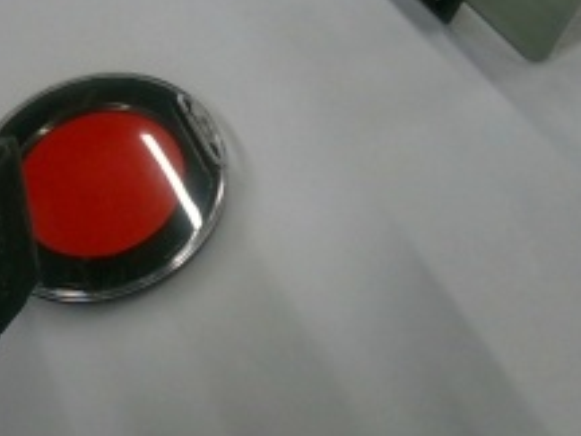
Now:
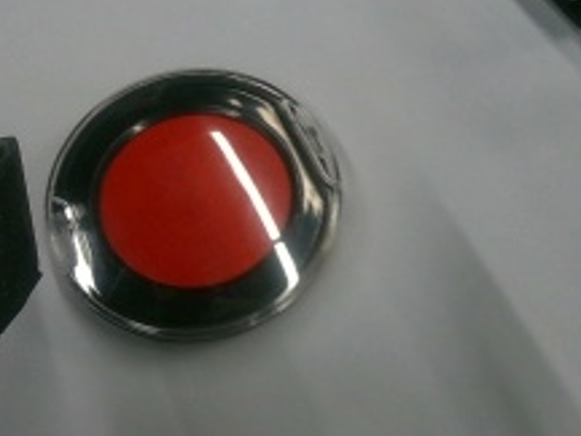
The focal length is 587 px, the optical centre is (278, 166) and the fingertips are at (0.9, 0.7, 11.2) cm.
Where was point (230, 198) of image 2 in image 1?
[133, 181]
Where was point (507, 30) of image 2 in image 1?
[384, 29]
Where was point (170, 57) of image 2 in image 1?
[83, 67]
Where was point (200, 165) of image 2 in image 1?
[106, 154]
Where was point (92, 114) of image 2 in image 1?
[8, 117]
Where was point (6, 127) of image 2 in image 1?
out of view
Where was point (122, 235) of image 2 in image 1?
[37, 218]
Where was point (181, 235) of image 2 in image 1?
[89, 214]
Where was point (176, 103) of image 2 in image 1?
[83, 104]
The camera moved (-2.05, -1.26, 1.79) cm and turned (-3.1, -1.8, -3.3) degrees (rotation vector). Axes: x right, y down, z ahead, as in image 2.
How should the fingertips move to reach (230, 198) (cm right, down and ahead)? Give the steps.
Same point in image 1: (133, 181)
Lens distortion: small
Corrected for the turn = (133, 181) rotated by (3.1, 1.8, 3.3) degrees = (153, 141)
Parallax in x = 153 - 230 = -77 px
Pixels from centre = 153 - 278 = -125 px
Depth = (focal length * move right - pixels from centre * move ahead) / parallax = (587 * (-2.05) - (-125) * 1.79) / (-77) = (-1203.35 - (-223.75)) / (-77) = -979.6 / (-77) = 12.7 cm
Right of the camera = (x - centre x) * depth / focal length = (230 - 278) * 12.7 / 587 = -1.0 cm
Down from the camera = (y - centre y) * depth / focal length = (198 - 166) * 12.7 / 587 = 0.7 cm
Offset = (right, down, depth) - fingertips = (-1.0, 0.7, 12.7) - (0.9, 0.7, 11.2) = (-1.9, 0.0, 1.5) cm
Would the fingertips close on that exact spot? maybe
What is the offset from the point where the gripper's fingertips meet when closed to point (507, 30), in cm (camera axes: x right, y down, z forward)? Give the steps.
Same point in image 1: (384, 29)
Lens distortion: small
Corrected for the turn = (384, 29) rotated by (3.1, 1.8, 3.3) degrees = (414, 1)
Parallax in x = 414 - 507 = -93 px
Pixels from centre = 414 - 278 = 136 px
Depth = (focal length * move right - pixels from centre * move ahead) / parallax = (587 * (-2.05) - 136 * 1.79) / (-93) = (-1203.35 - 243.44) / (-93) = -1446.79 / (-93) = 15.6 cm
Right of the camera = (x - centre x) * depth / focal length = (507 - 278) * 15.6 / 587 = 6.1 cm
Down from the camera = (y - centre y) * depth / focal length = (30 - 166) * 15.6 / 587 = -3.6 cm
Offset = (right, down, depth) - fingertips = (6.1, -3.6, 15.6) - (0.9, 0.7, 11.2) = (5.2, -4.3, 4.4) cm
Would the fingertips close on that exact spot? no
